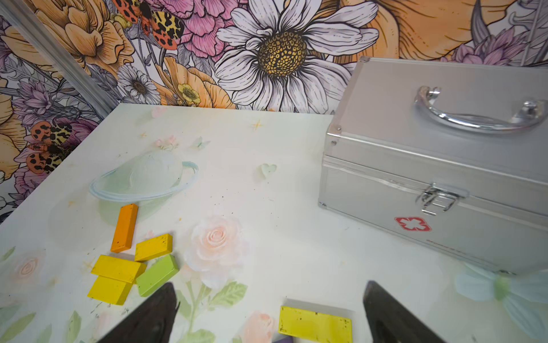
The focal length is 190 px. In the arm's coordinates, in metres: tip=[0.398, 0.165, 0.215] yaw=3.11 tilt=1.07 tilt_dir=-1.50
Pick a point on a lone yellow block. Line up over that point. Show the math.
Lone yellow block: at (316, 323)
Going straight down, the gripper lands at: (295, 307)
Error right in the picture: about 0.024 m
Error up in the picture: about -0.015 m
Picture right, in the arm's axes = (cos(yaw), sin(yaw)) = (cos(3.11), sin(3.11)) = (-1.000, 0.032)
Picture up, in the arm's axes = (-sin(yaw), cos(yaw)) = (-0.032, -1.000)
Move = error right * picture right + error up * picture up = 0.024 * (-1.000, 0.032) + (-0.015) * (-0.032, -1.000) = (-0.024, 0.016) m
New position = tip + move = (0.398, 0.165) + (-0.024, 0.016) = (0.374, 0.181) m
Length of the move = sqrt((-0.024)^2 + 0.016^2) = 0.029 m
Lined up already (within 0.02 m)? 0.029 >= 0.02, so no
